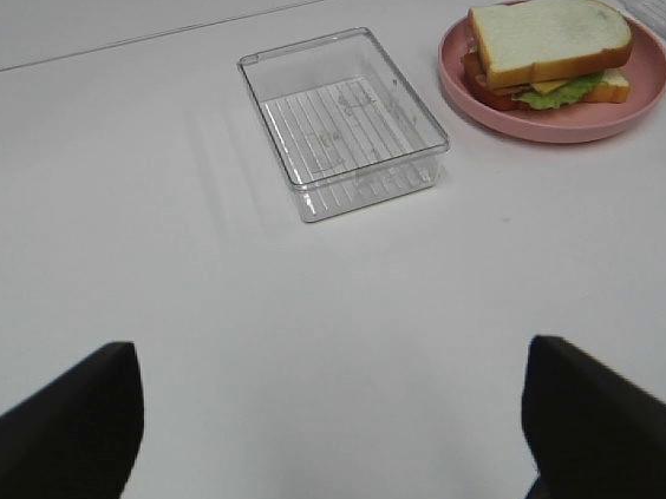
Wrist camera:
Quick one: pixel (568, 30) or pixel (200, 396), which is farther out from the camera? Pixel (568, 30)
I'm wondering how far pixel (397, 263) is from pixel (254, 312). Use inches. Approx. 4.5 in
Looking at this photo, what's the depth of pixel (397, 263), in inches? Approx. 17.5 in
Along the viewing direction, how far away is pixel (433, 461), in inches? Approx. 13.9 in
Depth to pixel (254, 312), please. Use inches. Approx. 16.7 in
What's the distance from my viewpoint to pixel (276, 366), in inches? Approx. 15.6 in
